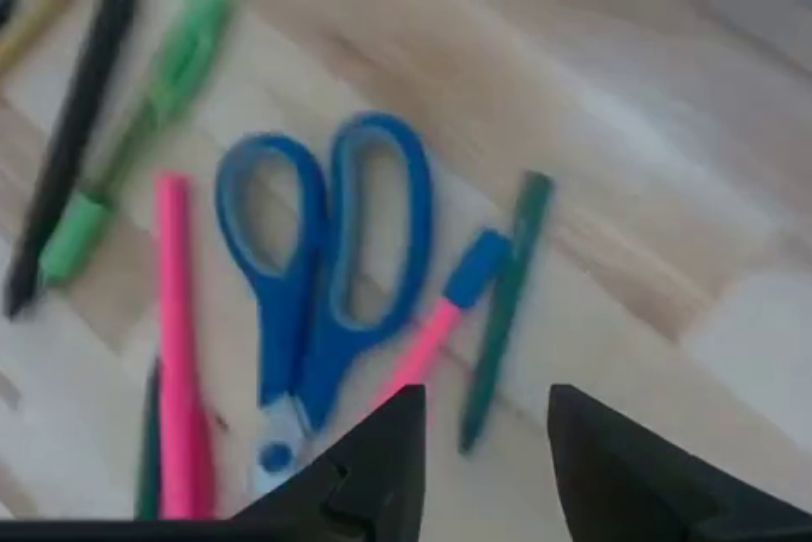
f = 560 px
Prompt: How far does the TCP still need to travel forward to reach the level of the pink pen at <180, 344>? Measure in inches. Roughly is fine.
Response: 3 inches

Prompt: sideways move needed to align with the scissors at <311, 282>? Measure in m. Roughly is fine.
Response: 0.05 metres left

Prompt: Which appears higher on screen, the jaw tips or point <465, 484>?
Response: the jaw tips

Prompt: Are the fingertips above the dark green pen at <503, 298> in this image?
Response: no

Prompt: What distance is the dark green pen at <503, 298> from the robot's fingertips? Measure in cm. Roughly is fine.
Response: 6 centimetres

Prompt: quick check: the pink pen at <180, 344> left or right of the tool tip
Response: left

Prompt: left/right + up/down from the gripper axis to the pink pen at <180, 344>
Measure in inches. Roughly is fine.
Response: 4 inches left; 1 inch down

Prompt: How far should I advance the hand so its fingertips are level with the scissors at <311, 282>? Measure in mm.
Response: 78 millimetres

